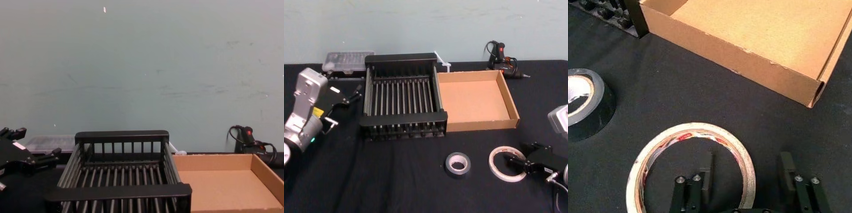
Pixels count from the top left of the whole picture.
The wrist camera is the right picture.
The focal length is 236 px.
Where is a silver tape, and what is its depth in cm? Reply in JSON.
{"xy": [581, 116], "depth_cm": 18.1}
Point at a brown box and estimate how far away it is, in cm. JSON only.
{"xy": [767, 14], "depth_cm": 28.8}
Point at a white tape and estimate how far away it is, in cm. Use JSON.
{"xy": [644, 165], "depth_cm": 17.8}
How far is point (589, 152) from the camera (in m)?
0.189
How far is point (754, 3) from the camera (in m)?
0.301
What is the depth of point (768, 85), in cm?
22.4
